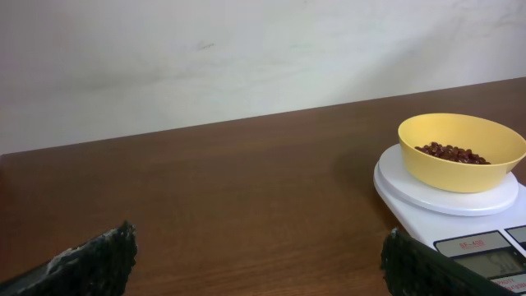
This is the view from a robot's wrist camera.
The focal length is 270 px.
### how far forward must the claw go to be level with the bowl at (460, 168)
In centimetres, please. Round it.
15

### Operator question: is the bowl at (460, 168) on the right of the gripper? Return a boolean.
True

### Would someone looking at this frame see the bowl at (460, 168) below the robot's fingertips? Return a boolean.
False

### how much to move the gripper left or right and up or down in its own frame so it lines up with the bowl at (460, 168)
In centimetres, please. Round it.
right by 19, down by 6

